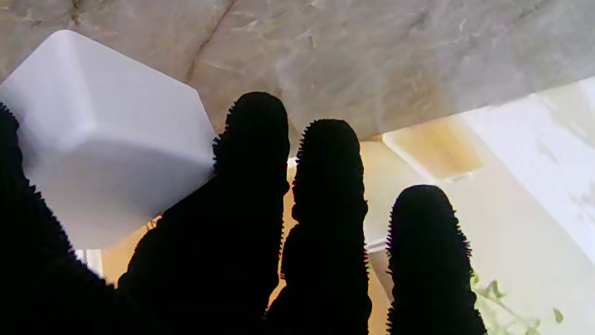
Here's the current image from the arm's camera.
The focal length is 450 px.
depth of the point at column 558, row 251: 12.0 inches
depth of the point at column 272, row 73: 8.5 inches
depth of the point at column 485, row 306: 11.0 inches
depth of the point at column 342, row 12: 7.5 inches
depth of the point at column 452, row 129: 14.0 inches
